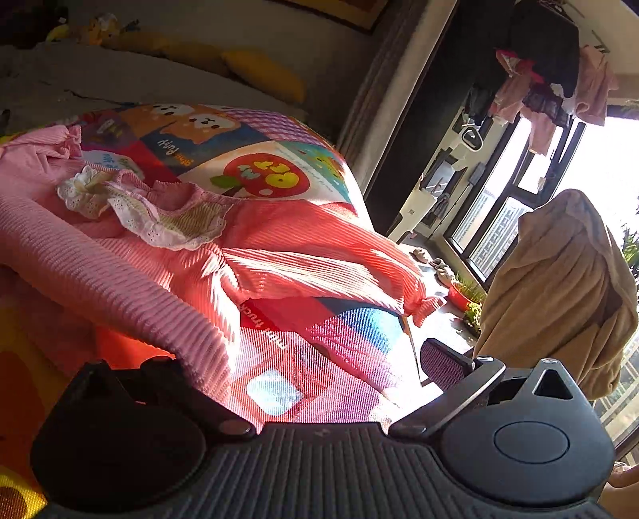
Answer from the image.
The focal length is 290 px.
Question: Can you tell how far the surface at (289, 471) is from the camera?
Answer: 5 centimetres.

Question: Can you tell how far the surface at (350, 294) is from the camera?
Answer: 29 centimetres.

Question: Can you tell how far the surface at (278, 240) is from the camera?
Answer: 32 centimetres.

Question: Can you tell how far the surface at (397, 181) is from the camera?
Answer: 116 centimetres.

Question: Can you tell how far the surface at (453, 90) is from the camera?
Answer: 112 centimetres.

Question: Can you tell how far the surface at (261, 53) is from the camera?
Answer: 107 centimetres.

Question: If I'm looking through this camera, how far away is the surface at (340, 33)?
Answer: 107 centimetres.

